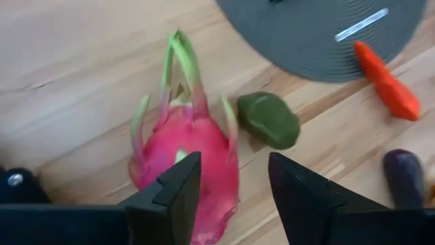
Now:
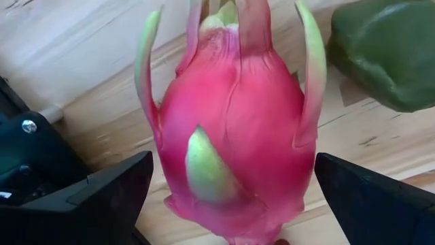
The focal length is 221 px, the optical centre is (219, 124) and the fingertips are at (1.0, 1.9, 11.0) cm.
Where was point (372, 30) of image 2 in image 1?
[256, 107]
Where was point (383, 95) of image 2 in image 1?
[270, 141]
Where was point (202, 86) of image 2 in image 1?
[175, 134]
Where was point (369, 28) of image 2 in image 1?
[255, 107]
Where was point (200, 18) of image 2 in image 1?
[169, 100]
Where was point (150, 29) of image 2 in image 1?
[144, 105]
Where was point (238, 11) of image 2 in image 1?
[191, 96]
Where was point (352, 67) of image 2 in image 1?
[251, 127]
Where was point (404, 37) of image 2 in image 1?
[270, 111]
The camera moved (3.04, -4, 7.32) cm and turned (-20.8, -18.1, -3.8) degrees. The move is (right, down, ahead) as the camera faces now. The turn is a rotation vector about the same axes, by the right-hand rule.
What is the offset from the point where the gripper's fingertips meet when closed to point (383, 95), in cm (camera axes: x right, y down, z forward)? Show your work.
Same point in image 1: (270, 141)
Lens distortion: small
With the camera's turn undone = (270, 141) rotated by (20.8, 18.1, 3.8) degrees = (358, 62)
Parallax in y = 62 − 95 = -33 px
Pixels from centre = 62 − 124 = -62 px
Depth = (focal length × move down − pixels from centre × move ahead) / parallax = (221 × (-4) − (-62) × 7.32) / (-33) = (-884 − (-453.84)) / (-33) = -430.16 / (-33) = 13.0 cm
Right of the camera ≈ 9.8 cm
Down from the camera ≈ -1.7 cm
From the fingertips = (right, down, depth) − fingertips = (9.8, -1.7, 13.0) − (1.0, 1.9, 11.0) = (8.8, -3.6, 2.0) cm
Would the fingertips close on that exact spot? no
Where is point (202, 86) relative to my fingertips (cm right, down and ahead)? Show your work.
Same point in image 1: (175, 134)
Lens distortion: small
With the camera's turn undone = (175, 134) rotated by (20.8, 18.1, 3.8) degrees = (248, 50)
Parallax in x = 248 − 202 = 46 px
Pixels from centre = 248 − 219 = 29 px
Depth = (focal length × move right − pixels from centre × move ahead) / parallax = (221 × 3.04 − 29 × 7.32) / 46 = (671.84 − 212.28) / 46 = 459.56 / 46 = 10.0 cm
Right of the camera = (x − centre x) × depth / focal length = (202 − 219) × 10.0 / 221 = -0.8 cm
Down from the camera = (y − centre y) × depth / focal length = (86 − 124) × 10.0 / 221 = -1.7 cm
From the fingertips = (right, down, depth) − fingertips = (-0.8, -1.7, 10.0) − (1.0, 1.9, 11.0) = (-1.8, -3.6, -1.0) cm
Would the fingertips close on that exact spot? no
